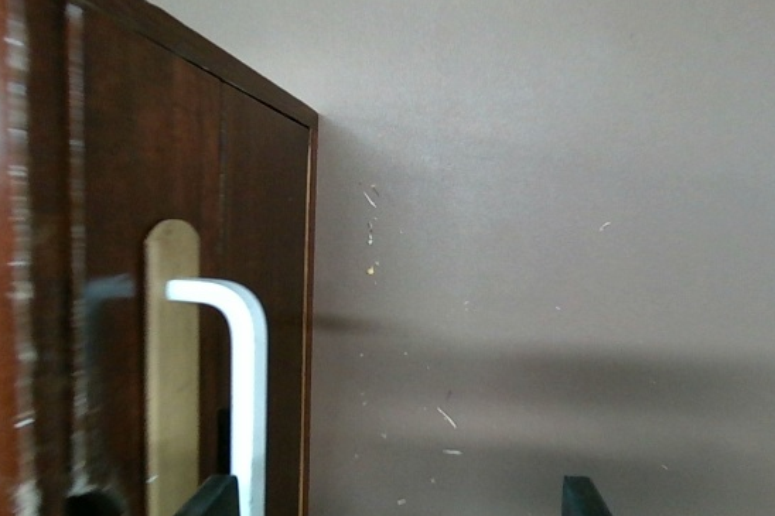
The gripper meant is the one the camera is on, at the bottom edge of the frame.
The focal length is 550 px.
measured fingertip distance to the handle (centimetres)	8
